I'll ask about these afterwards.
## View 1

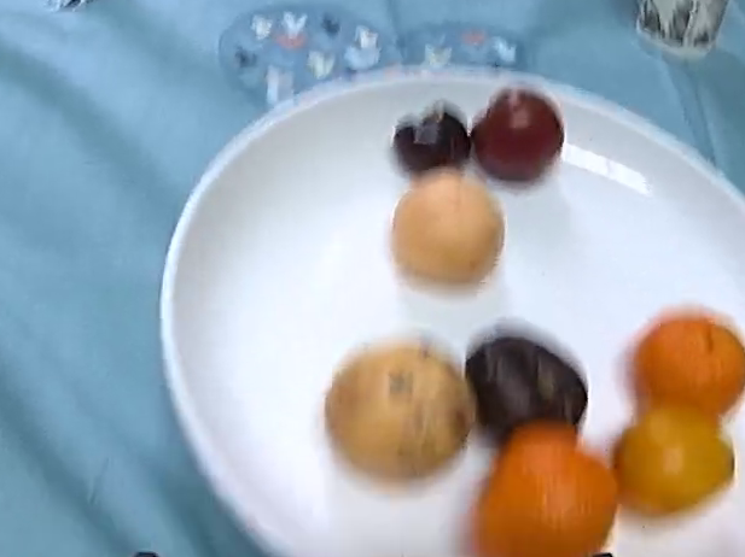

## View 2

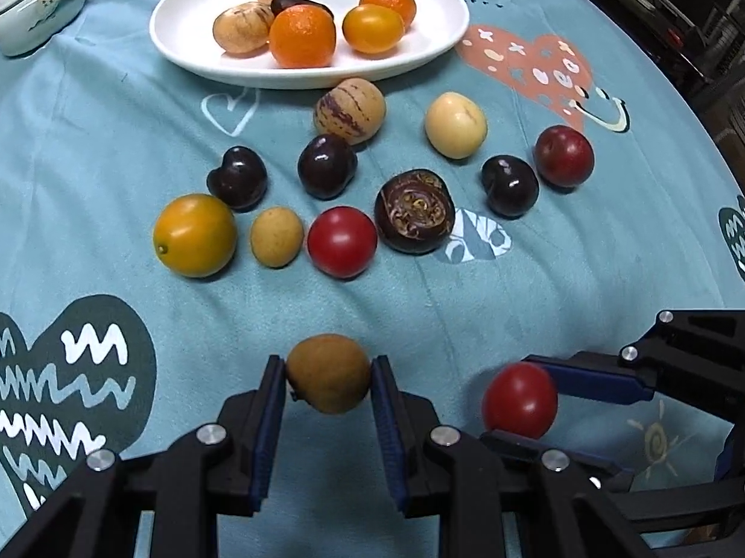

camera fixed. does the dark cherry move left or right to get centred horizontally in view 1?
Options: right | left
left
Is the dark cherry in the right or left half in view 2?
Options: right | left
left
